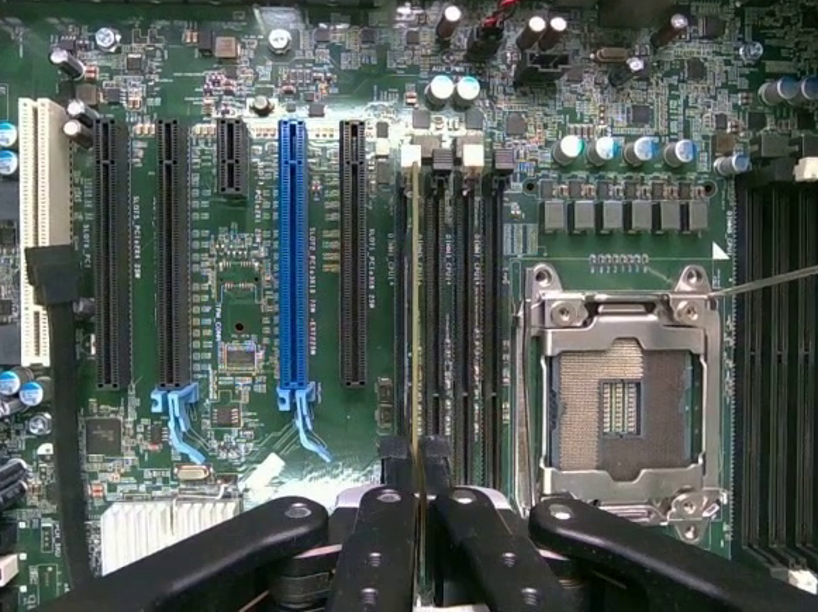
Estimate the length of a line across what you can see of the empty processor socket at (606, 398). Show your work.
Actual span ≈ 6.8 cm
Edges: (541, 400), (721, 396)
Span in pixels = √((721 - 541)² + (400 - 396)²) = 180 px
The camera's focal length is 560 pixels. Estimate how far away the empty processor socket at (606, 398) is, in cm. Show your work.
Depth = focal length × actual span / span in pixels = 560 × 6.8 / 180 = 21.2 cm
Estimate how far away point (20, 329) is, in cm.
18.5
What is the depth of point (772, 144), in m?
0.197
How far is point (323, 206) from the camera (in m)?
0.194
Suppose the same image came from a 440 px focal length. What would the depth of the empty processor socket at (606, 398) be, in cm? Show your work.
Depth = focal length × actual span / span in pixels = 440 × 6.8 / 180 = 16.6 cm
